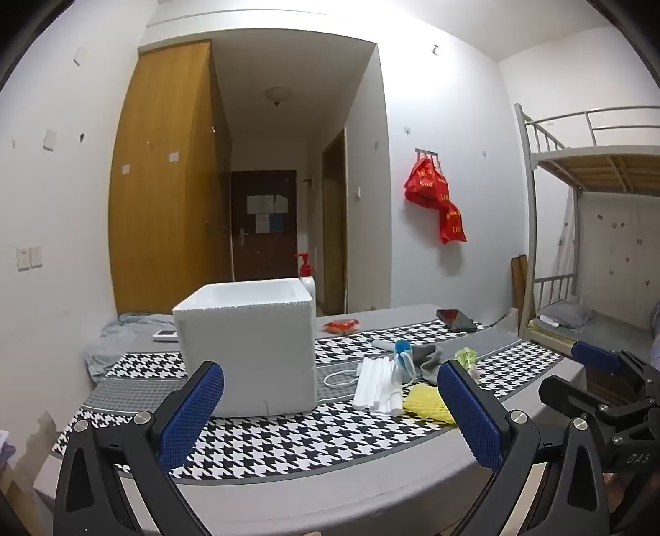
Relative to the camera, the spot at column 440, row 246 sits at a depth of 1.7 metres.
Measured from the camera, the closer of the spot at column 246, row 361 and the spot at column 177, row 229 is the spot at column 246, row 361.
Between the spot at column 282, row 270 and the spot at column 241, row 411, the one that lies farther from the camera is the spot at column 282, row 270.
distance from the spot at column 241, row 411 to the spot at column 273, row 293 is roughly 0.2 metres
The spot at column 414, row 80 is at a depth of 1.5 metres.
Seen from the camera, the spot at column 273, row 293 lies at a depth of 0.4 metres.
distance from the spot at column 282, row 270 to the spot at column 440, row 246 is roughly 2.9 metres
